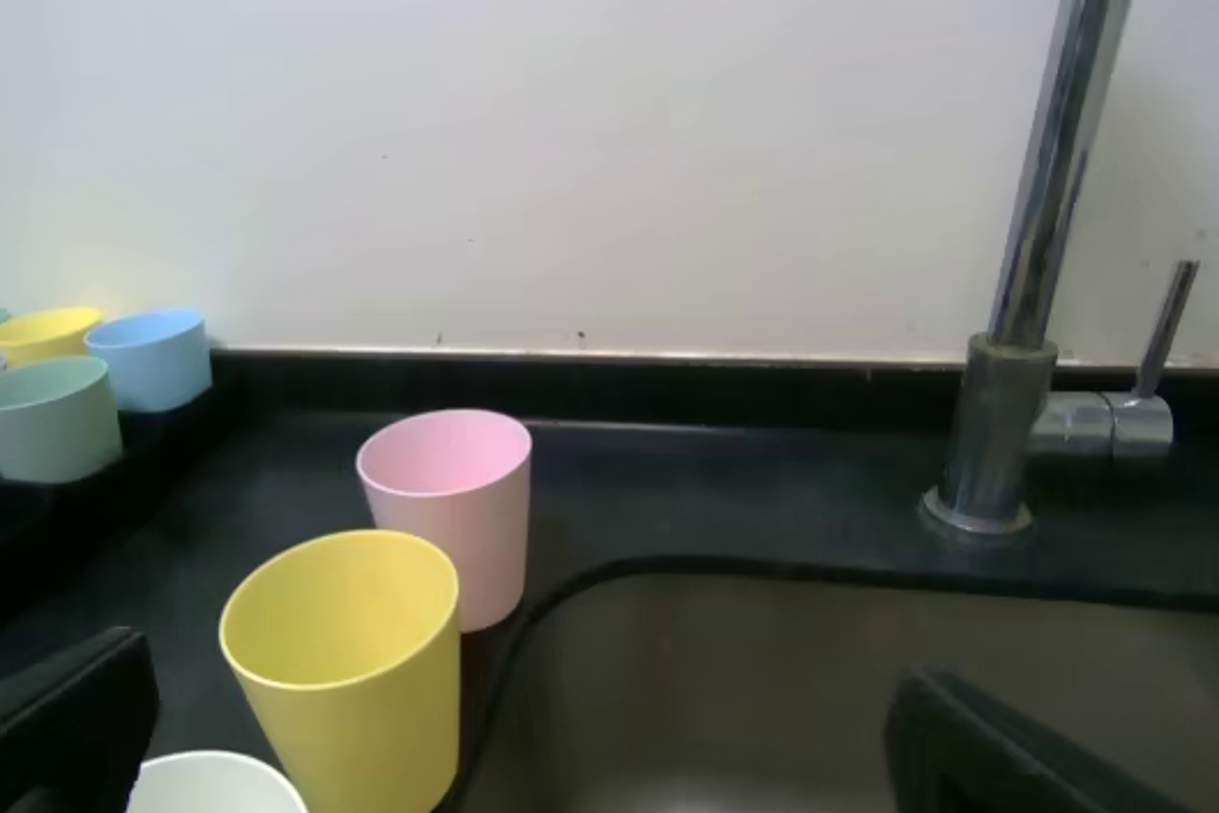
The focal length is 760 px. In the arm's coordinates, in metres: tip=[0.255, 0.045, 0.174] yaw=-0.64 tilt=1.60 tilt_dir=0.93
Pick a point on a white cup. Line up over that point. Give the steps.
White cup: pixel (213, 793)
Where the gripper would land: below the picture
Offset right in the picture ≈ -0.124 m
Offset up in the picture ≈ 0.102 m
Picture right, in the arm's axes = (cos(yaw), sin(yaw)) = (cos(-0.64), sin(-0.64)) = (0.802, -0.597)
Picture up, in the arm's axes = (-sin(yaw), cos(yaw)) = (0.597, 0.802)
Move = offset right × picture right + offset up × picture up = -0.124 × (0.802, -0.597) + 0.102 × (0.597, 0.802) = (-0.039, 0.156) m
Target = tip + move = (0.255, 0.045) + (-0.039, 0.156) = (0.216, 0.201) m
Distance to move = √((-0.039)² + 0.156²) = 0.161 m
Lined up already (within 0.02 m)? 0.161 ≥ 0.02, so no
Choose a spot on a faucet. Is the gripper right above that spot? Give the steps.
Faucet: pixel (1033, 300)
Where the gripper would land: below the picture
Offset right in the picture ≈ 0.221 m
Offset up in the picture ≈ 0.257 m
Picture right, in the arm's axes = (cos(yaw), sin(yaw)) = (cos(-0.64), sin(-0.64)) = (0.802, -0.597)
Picture up, in the arm's axes = (-sin(yaw), cos(yaw)) = (0.597, 0.802)
Move = offset right × picture right + offset up × picture up = 0.221 × (0.802, -0.597) + 0.257 × (0.597, 0.802) = (0.331, 0.074) m
Target = tip + move = (0.255, 0.045) + (0.331, 0.074) = (0.586, 0.119) m
Distance to move = √(0.331² + 0.074²) = 0.339 m
Lined up (within 0.02 m)? 0.339 ≥ 0.02, so no
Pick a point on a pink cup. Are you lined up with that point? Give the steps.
Pink cup: pixel (450, 512)
Where the gripper would land: below the picture
Offset right in the picture ≈ -0.040 m
Offset up in the picture ≈ 0.180 m
Picture right, in the arm's axes = (cos(yaw), sin(yaw)) = (cos(-0.64), sin(-0.64)) = (0.802, -0.597)
Picture up, in the arm's axes = (-sin(yaw), cos(yaw)) = (0.597, 0.802)
Move = offset right × picture right + offset up × picture up = -0.040 × (0.802, -0.597) + 0.180 × (0.597, 0.802) = (0.075, 0.168) m
Target = tip + move = (0.255, 0.045) + (0.075, 0.168) = (0.330, 0.213) m
Distance to move = √(0.075² + 0.168²) = 0.184 m
Lined up (within 0.02 m)? 0.184 ≥ 0.02, so no
